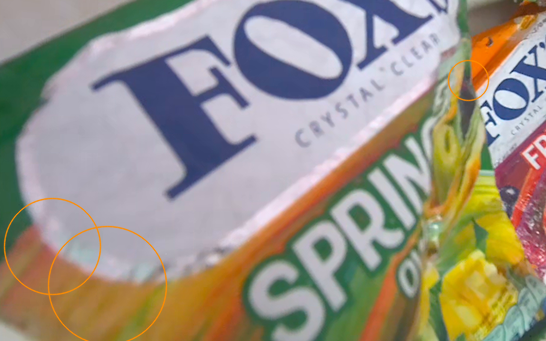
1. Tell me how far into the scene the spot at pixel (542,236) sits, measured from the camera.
18.4 cm
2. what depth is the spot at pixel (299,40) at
8.4 cm
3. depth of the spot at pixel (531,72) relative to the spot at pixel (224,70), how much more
9.9 cm
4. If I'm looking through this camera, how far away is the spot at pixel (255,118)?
7.8 cm
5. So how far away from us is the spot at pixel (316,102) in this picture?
8.1 cm
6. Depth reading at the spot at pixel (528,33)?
18.0 cm
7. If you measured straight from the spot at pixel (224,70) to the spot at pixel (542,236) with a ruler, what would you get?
18.4 cm
